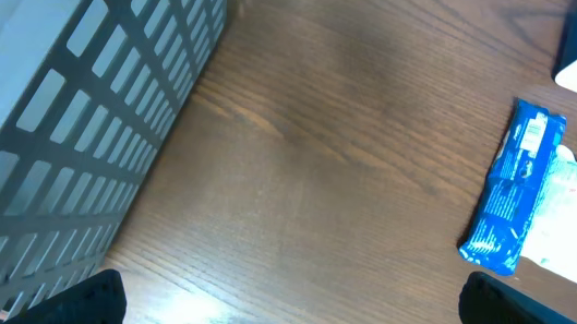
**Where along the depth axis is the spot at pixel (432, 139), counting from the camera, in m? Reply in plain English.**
The spot at pixel (432, 139) lies at roughly 0.397 m from the camera.

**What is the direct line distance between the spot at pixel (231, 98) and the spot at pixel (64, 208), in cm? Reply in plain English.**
The distance from the spot at pixel (231, 98) to the spot at pixel (64, 208) is 20.6 cm.

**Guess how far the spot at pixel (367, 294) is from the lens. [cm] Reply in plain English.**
From where the picture was taken, the spot at pixel (367, 294) is about 36.4 cm away.

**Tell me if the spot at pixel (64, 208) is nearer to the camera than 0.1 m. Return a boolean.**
false

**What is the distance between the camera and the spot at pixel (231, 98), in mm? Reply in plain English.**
The camera is separated from the spot at pixel (231, 98) by 382 mm.

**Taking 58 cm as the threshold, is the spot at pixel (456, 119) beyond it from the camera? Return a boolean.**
false

